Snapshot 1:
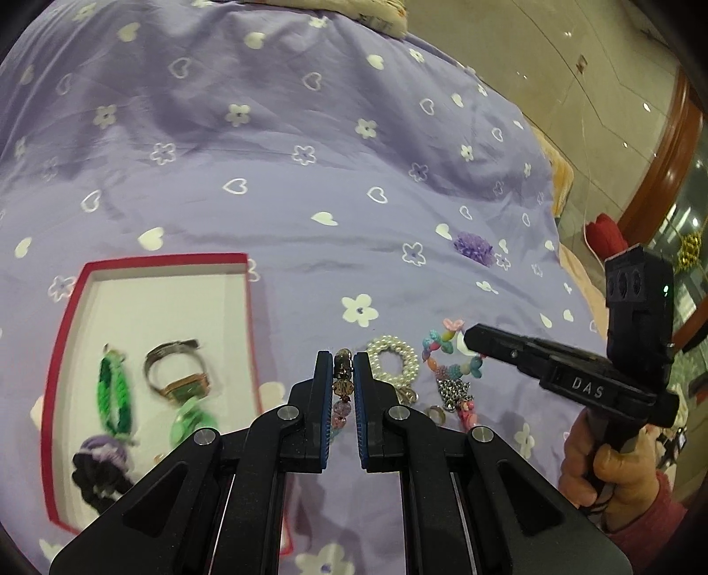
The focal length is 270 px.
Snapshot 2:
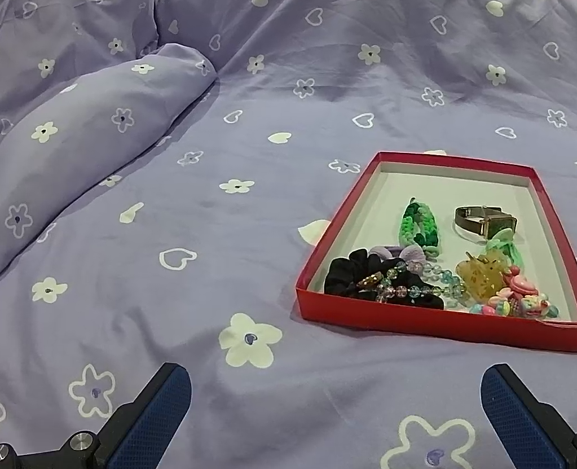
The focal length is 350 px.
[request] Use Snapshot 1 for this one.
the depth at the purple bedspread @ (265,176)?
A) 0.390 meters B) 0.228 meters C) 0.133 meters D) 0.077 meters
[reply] A) 0.390 meters
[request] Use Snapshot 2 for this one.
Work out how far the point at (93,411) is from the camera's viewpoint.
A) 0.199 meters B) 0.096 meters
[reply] A) 0.199 meters
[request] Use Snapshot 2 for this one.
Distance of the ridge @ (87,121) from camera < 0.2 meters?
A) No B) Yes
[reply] A) No
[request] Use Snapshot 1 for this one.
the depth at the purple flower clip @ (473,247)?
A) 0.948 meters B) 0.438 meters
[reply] B) 0.438 meters
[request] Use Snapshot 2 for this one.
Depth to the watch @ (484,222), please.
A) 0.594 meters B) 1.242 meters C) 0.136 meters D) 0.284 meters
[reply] D) 0.284 meters
